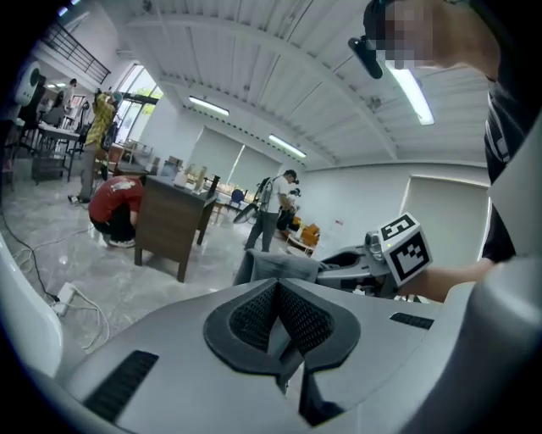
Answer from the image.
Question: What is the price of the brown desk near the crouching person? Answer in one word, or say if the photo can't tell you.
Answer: Unknown

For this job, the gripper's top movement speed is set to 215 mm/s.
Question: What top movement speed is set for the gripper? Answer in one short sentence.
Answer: The gripper's top movement speed is set to 215 mm/s.

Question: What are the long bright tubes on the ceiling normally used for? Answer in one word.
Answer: Lighting

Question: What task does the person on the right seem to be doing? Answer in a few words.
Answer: Operating a hand-held gripper

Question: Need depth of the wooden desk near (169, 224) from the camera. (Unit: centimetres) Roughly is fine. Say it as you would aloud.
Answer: seventy-five centimetres

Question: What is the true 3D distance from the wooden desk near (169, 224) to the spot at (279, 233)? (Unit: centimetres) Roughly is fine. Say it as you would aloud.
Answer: three hundred twenty-five centimetres

